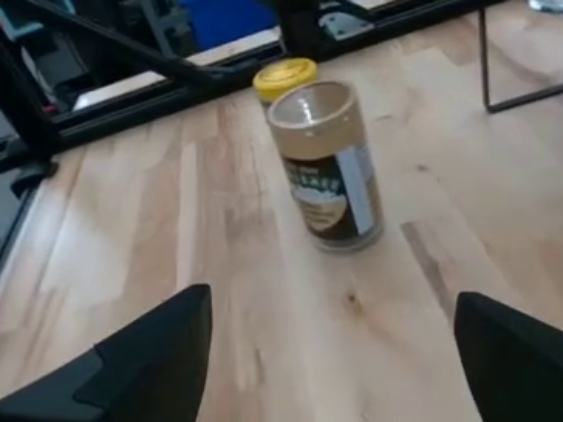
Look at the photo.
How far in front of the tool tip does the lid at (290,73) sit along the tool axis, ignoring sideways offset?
28.4 cm
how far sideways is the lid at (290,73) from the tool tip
left: 1.2 cm
